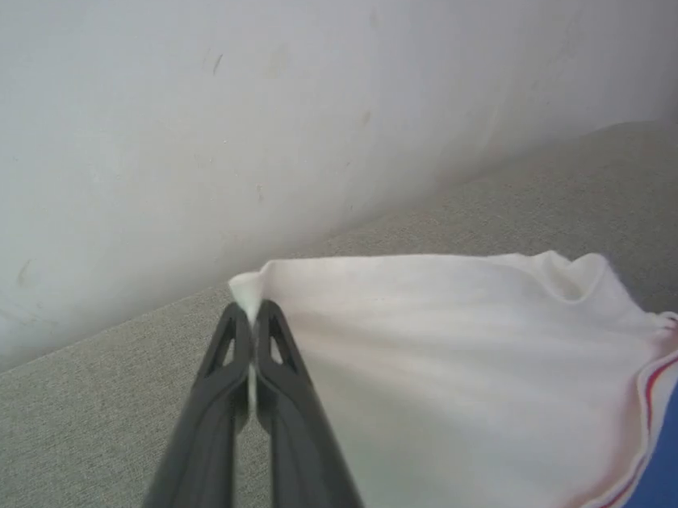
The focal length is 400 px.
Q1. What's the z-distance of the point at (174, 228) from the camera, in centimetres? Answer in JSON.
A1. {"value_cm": 37.1}

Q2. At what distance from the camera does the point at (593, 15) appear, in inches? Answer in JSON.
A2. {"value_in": 18.9}

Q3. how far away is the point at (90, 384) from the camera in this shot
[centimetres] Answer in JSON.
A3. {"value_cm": 22.9}

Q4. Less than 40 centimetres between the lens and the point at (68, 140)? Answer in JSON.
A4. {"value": true}

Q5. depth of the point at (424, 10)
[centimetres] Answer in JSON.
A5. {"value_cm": 36.5}

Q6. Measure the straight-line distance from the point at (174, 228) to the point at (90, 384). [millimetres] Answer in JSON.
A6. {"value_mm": 179}

